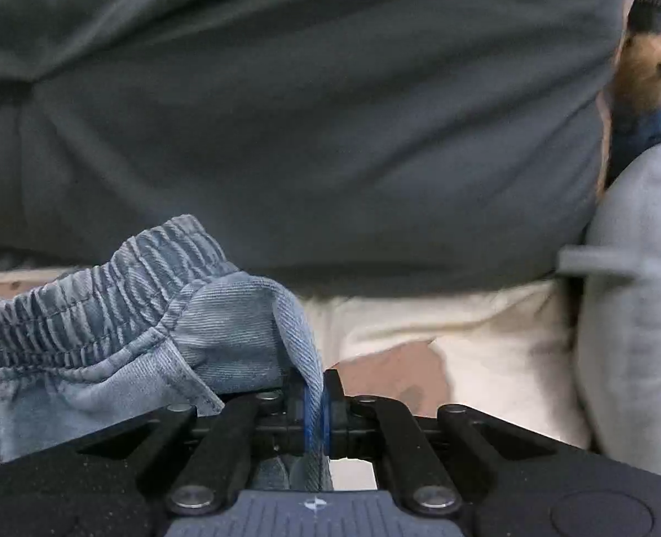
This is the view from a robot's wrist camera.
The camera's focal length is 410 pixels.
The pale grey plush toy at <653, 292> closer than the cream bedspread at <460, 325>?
Yep
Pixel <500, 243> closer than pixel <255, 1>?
Nope
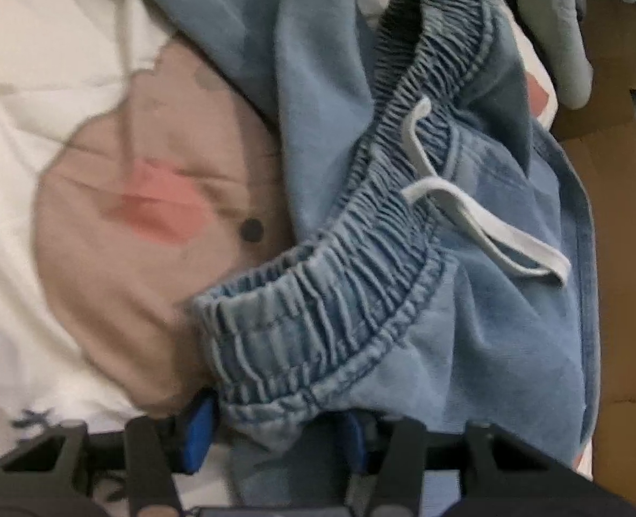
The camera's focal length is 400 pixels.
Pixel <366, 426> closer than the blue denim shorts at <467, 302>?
Yep
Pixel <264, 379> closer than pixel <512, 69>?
Yep
